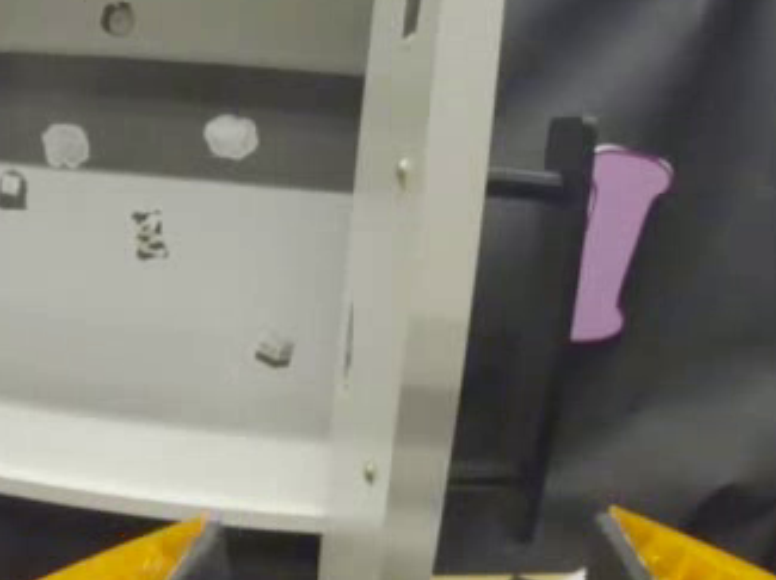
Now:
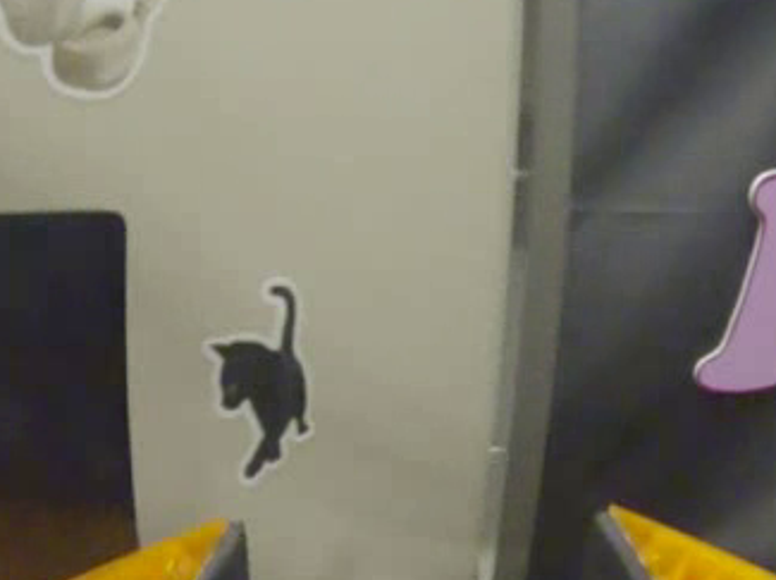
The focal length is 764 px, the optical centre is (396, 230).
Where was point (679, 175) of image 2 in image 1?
[526, 150]
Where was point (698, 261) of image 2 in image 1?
[546, 225]
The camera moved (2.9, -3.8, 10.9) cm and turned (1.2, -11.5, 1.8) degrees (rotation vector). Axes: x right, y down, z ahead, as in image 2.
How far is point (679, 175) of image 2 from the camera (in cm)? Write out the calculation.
In image 1: (526, 150)
Lens distortion: too large to triangulate
Depth by eye ≈ 81.4 cm
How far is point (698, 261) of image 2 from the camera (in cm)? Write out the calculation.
In image 1: (546, 225)
Lens distortion: too large to triangulate
Depth by eye ≈ 81.9 cm
